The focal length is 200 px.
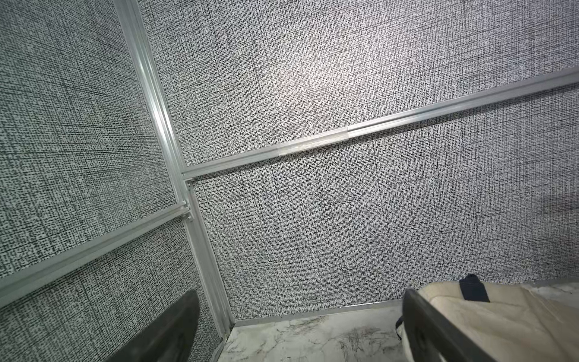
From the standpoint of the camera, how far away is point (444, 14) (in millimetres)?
466

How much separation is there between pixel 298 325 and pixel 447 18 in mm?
813

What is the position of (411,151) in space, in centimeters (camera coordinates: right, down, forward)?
(30.6, -7.9, 52.9)

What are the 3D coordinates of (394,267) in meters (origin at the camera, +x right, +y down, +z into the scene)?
(0.288, 0.226, 0.583)

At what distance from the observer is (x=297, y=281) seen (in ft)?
2.01

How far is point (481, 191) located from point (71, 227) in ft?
2.89

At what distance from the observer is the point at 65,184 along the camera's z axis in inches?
13.12

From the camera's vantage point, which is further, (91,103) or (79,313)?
(91,103)

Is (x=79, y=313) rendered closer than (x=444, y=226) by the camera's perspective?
Yes

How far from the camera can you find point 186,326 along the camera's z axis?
0.08 m

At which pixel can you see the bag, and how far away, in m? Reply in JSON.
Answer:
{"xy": [501, 313], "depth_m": 0.329}

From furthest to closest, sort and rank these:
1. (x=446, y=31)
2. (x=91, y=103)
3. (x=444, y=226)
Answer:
(x=444, y=226) > (x=446, y=31) > (x=91, y=103)

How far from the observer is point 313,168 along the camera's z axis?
55.6 centimetres

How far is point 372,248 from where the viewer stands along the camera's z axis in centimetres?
58.2

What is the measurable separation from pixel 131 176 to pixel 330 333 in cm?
59.3

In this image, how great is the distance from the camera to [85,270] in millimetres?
342

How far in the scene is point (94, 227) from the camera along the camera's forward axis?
362 mm

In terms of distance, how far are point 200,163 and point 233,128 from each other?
13.9cm
